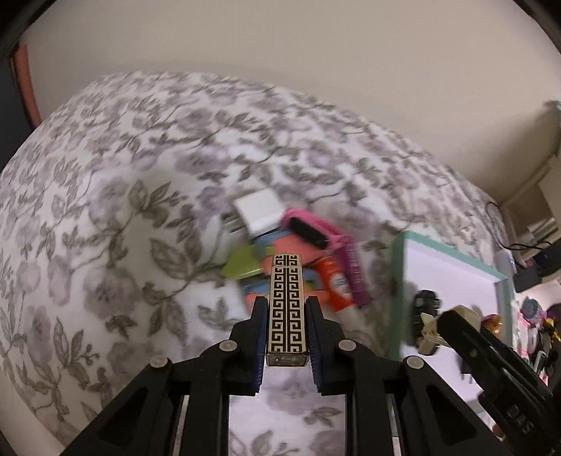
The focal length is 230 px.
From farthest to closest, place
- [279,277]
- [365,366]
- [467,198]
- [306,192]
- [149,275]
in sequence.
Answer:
[467,198], [306,192], [149,275], [279,277], [365,366]

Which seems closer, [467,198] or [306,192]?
[306,192]

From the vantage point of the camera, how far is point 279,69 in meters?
0.413

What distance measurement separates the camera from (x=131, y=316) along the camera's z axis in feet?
0.545

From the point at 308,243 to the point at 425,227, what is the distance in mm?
206

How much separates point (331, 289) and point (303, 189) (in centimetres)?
13.4

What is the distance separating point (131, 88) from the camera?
0.369m

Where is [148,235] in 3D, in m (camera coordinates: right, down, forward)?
(-0.140, 0.006, 0.211)

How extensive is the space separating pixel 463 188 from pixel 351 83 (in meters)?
0.351

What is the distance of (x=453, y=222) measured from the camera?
321 mm

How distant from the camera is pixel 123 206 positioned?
0.724 ft

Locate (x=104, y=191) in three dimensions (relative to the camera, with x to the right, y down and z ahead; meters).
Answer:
(-0.228, -0.052, 0.225)

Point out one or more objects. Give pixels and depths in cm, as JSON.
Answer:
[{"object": "patterned lighter", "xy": [287, 306], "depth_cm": 11.2}]

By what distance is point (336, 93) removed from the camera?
0.425 meters

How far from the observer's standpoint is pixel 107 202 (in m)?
0.219

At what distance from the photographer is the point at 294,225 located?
0.699 feet

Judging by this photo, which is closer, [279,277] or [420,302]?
[279,277]

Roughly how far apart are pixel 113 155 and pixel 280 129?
26.6 cm
